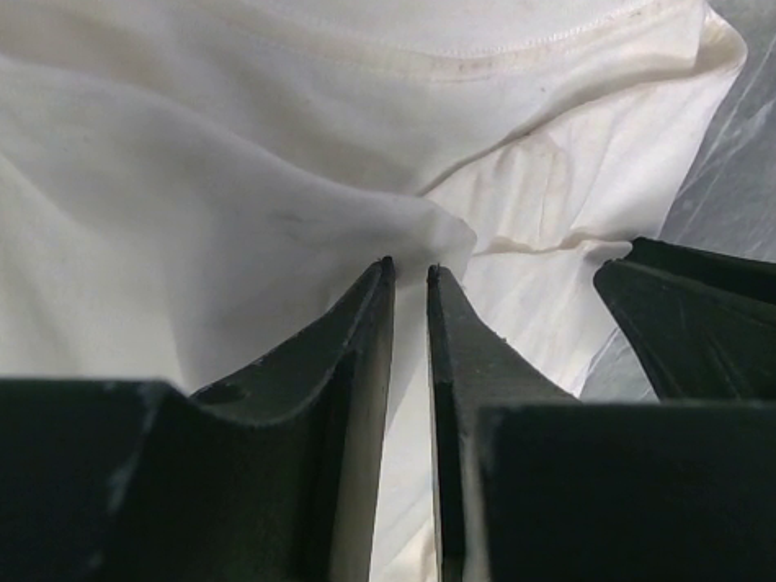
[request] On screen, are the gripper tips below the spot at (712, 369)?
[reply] no
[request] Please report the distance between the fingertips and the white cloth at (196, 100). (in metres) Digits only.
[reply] 0.061
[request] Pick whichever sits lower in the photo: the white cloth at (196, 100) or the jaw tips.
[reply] the jaw tips
